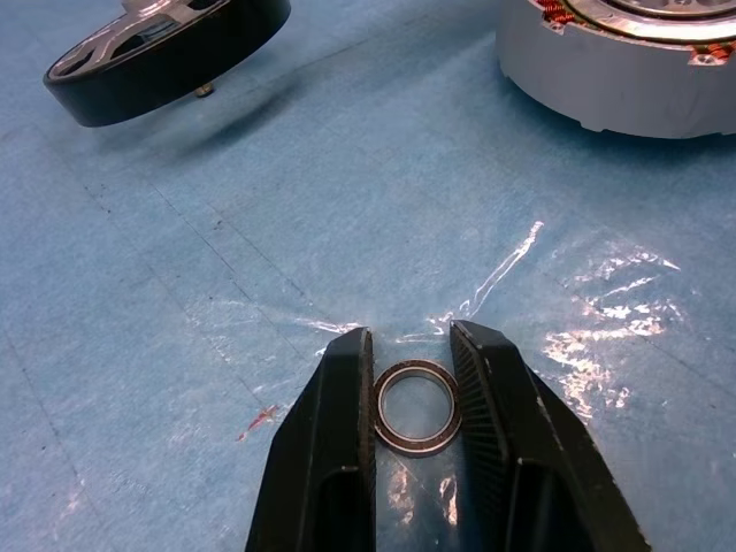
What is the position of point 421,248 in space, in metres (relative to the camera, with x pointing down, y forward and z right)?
(-0.009, 0.124, 0.015)

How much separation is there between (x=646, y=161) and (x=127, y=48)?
16.5 centimetres

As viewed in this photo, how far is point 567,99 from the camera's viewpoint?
120mm

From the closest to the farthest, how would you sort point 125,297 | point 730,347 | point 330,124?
point 730,347 < point 125,297 < point 330,124

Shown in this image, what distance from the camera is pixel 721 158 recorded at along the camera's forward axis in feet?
0.425

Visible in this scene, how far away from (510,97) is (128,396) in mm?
146

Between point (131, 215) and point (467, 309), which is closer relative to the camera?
point (467, 309)

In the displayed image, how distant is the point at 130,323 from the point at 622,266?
5.16 inches

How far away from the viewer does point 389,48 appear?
173 mm

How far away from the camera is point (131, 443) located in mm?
105

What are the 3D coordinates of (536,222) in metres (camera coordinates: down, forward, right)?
(-0.017, 0.125, 0.047)

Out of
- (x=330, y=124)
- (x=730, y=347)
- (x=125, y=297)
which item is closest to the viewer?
(x=730, y=347)

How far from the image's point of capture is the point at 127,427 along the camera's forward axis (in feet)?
0.350

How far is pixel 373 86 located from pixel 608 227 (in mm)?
93

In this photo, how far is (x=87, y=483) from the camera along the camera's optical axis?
0.101m

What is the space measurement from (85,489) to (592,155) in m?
0.160

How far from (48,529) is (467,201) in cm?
12.9

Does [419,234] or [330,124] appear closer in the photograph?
[419,234]

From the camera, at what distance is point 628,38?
0.112 m

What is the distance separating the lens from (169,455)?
4.03 inches

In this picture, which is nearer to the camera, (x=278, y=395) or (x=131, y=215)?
(x=278, y=395)

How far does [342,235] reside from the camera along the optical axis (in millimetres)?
130

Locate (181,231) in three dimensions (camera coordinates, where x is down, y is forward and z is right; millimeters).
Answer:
(-15, 136, -56)
